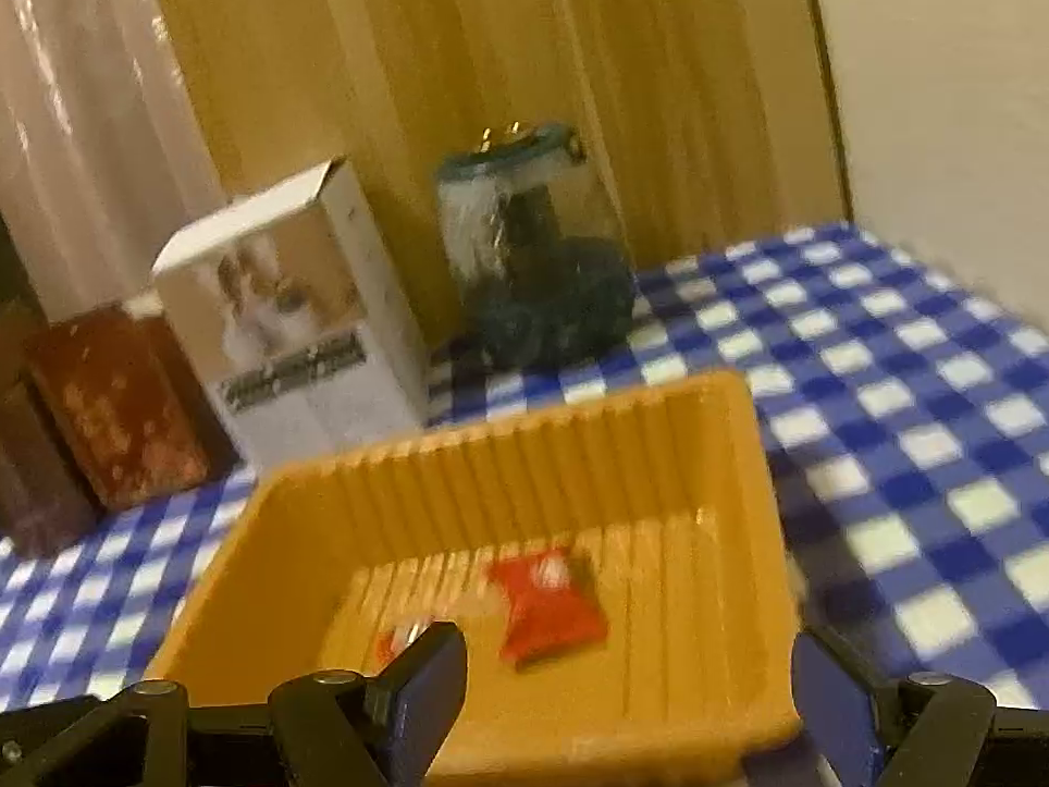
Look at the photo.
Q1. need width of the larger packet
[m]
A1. 0.042

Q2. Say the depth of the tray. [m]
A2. 0.332

